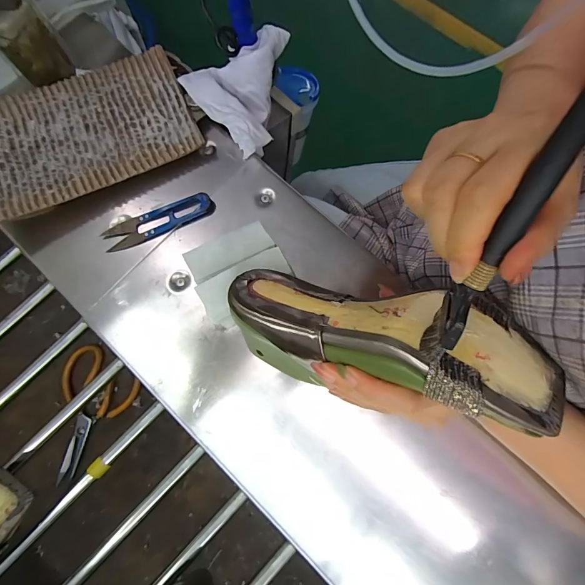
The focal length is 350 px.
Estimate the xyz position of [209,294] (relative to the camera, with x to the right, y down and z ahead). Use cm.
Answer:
(-7.5, 0.2, 31.4)

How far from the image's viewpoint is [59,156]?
0.360 m

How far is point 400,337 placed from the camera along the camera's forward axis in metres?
0.205

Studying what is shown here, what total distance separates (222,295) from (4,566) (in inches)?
13.32

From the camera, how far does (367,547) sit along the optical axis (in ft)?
2.557

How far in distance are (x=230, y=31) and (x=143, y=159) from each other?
15.9 cm

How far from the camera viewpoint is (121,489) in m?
0.524

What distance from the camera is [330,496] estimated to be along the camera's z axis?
2.721ft

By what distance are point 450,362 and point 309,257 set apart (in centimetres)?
19.8

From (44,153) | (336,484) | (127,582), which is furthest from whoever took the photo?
(336,484)

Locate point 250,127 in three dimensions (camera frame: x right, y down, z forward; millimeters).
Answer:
(-44, -175, 371)

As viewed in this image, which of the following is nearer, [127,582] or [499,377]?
[499,377]

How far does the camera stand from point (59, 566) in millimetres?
486

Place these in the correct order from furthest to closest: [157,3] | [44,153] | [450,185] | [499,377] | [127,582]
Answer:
[157,3] > [127,582] > [44,153] > [499,377] > [450,185]

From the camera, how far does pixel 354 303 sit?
0.798ft

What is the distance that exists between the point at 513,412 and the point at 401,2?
5.577 feet

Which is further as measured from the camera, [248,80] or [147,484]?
[147,484]

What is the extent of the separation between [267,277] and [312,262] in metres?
0.090

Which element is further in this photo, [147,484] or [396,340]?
[147,484]

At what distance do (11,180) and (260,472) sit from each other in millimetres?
679

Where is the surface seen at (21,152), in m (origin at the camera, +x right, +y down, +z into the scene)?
(-0.274, -0.141, 0.355)

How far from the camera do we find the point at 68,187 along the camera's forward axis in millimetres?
353

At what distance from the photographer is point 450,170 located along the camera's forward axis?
168 millimetres
